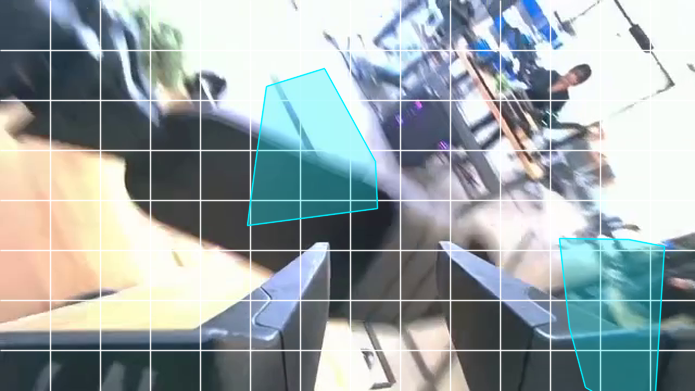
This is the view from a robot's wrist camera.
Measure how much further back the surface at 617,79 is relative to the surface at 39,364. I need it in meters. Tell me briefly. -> It's 3.33 metres farther away.
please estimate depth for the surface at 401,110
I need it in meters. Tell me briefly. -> I'd say 3.35 metres.
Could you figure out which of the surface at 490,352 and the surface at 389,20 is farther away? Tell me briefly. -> The surface at 389,20 is farther.
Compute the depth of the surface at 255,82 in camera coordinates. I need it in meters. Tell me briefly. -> Estimated at 2.30 metres.
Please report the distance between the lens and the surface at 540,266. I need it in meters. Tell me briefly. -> It's about 3.70 metres away.
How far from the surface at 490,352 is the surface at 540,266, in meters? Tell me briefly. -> Looks like 4.17 metres.
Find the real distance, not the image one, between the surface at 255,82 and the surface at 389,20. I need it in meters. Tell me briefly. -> That's roughly 2.06 metres.
